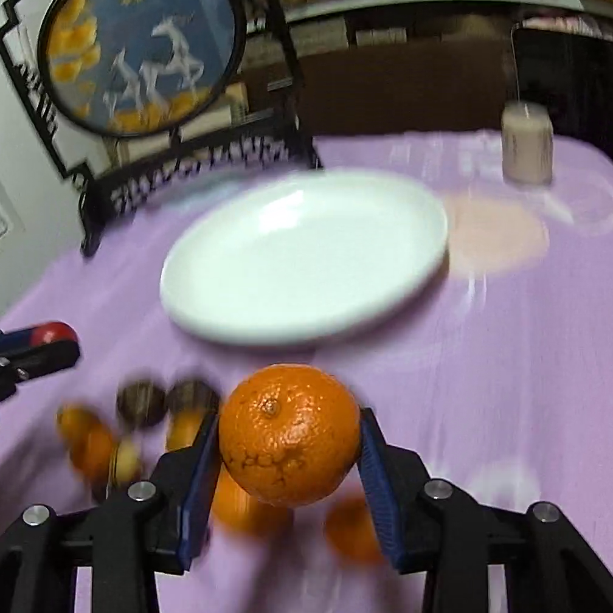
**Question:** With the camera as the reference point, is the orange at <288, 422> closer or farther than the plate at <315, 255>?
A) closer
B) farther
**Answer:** A)

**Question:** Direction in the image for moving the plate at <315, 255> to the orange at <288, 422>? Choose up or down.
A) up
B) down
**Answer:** B)

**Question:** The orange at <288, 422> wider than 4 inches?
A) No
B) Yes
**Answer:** A)

